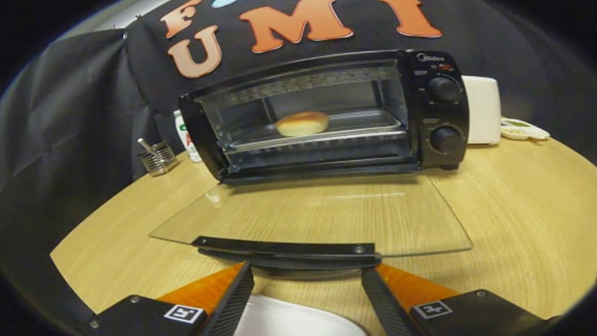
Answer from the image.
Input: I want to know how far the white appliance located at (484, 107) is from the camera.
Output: 28.0 cm
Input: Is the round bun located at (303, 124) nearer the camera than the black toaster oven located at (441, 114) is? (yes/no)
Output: No
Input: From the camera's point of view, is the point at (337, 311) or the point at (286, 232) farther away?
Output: The point at (286, 232)
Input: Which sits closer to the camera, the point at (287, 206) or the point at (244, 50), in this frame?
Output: The point at (287, 206)
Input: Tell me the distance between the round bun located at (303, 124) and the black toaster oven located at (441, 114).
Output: 18.2 cm
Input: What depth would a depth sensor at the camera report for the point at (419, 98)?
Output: 21.5 cm
